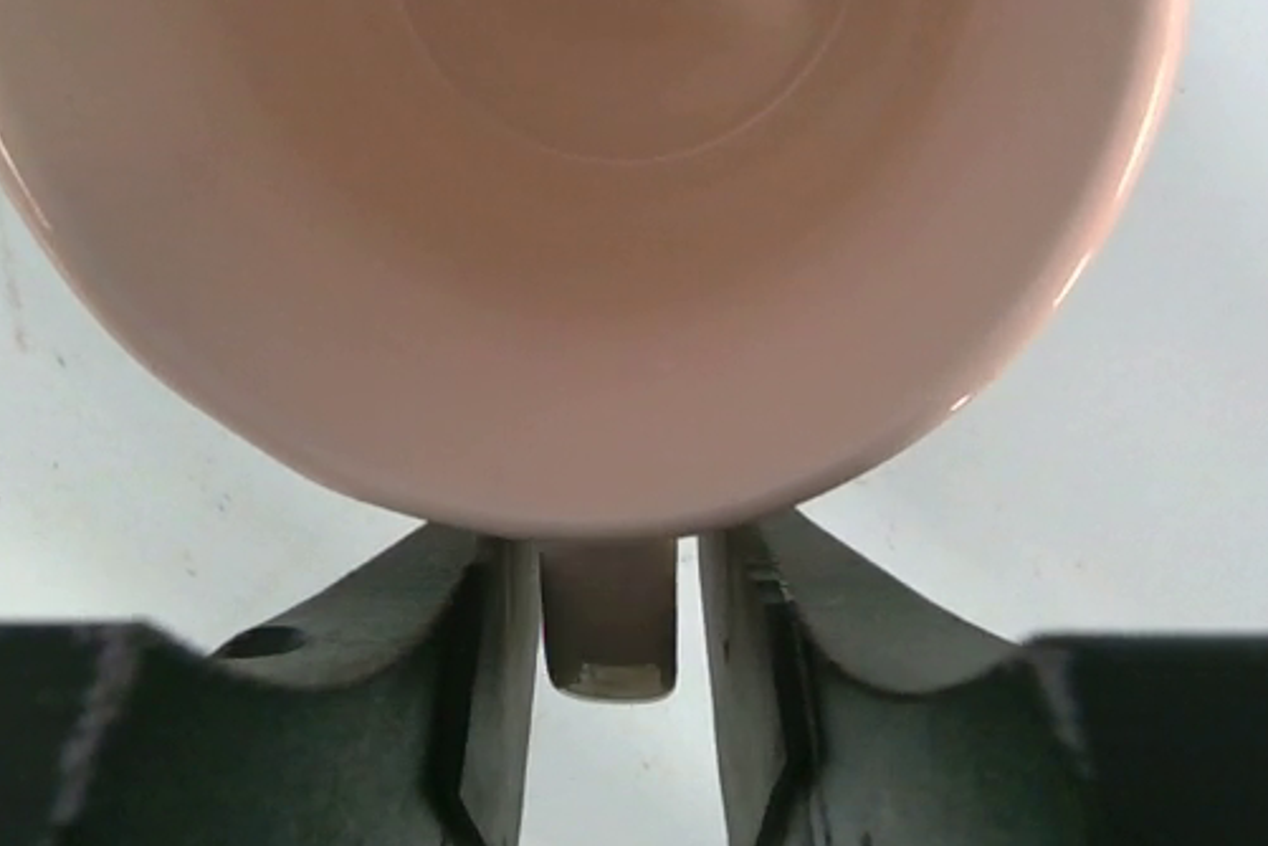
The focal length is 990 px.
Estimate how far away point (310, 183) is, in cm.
9.7
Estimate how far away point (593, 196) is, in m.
0.126
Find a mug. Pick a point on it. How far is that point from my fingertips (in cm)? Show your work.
Where the fingertips would meet: pixel (620, 458), depth ≈ 14.9 cm
Mug: pixel (575, 130), depth ≈ 13.9 cm
Forward = object depth - fingertip depth = 13.9 - 14.9 = -1.0 cm
Right of the fingertips ≈ -0.6 cm
Down from the fingertips ≈ -4.7 cm
Straight-line distance = √(forward² + right² + down²) = √((-1.0)² + (-0.6)² + (-4.7)²) = 4.8 cm
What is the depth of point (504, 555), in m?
0.108
